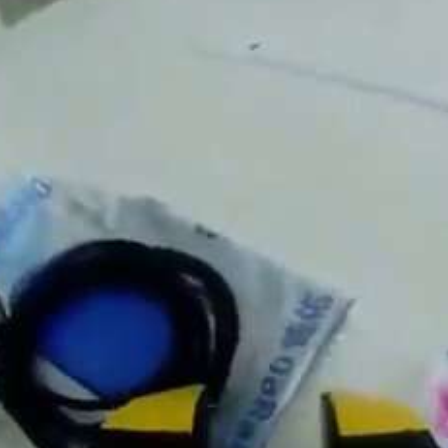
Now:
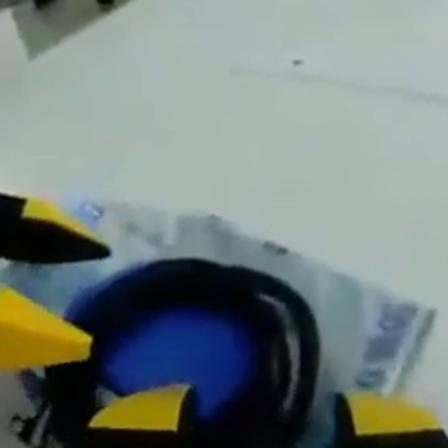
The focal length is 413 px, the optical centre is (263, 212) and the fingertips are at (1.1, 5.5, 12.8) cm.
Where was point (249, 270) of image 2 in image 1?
[178, 253]
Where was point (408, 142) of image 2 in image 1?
[355, 133]
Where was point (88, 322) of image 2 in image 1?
[28, 296]
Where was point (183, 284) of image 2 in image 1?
[116, 263]
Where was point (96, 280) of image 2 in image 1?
[39, 255]
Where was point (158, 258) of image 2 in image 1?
[94, 238]
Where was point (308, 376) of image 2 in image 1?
[224, 360]
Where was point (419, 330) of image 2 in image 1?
[335, 320]
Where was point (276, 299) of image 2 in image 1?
[199, 283]
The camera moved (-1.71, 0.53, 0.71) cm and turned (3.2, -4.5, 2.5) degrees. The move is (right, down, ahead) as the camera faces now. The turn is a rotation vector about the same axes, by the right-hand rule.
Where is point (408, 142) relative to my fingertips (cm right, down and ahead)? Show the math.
In image 1: (355, 133)
Lens distortion: too large to triangulate
Estimated depth ≈ 25.3 cm
Right of the camera ≈ 9.4 cm
Down from the camera ≈ -4.5 cm
From the fingertips = (right, down, depth) - fingertips = (9.4, -4.5, 25.3) - (1.1, 5.5, 12.8) = (8.3, -10.0, 12.5) cm
Would closing now pinch that exact spot? no
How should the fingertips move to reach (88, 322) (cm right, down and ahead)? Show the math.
In image 1: (28, 296)
Lens distortion: too large to triangulate
Estimated depth ≈ 16.7 cm
Right of the camera ≈ -7.8 cm
Down from the camera ≈ 4.9 cm
From the fingertips = (right, down, depth) - fingertips = (-7.8, 4.9, 16.7) - (1.1, 5.5, 12.8) = (-8.9, -0.6, 3.9) cm
Would closing now pinch that exact spot? no
